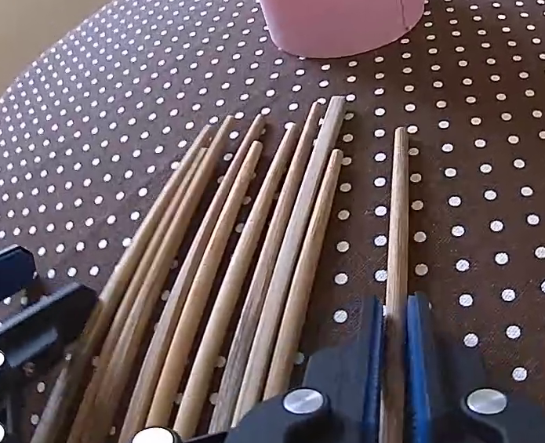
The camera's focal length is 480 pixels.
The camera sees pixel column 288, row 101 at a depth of 0.20 m.
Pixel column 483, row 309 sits 0.12 m from the camera.
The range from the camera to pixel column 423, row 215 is 0.15 m.
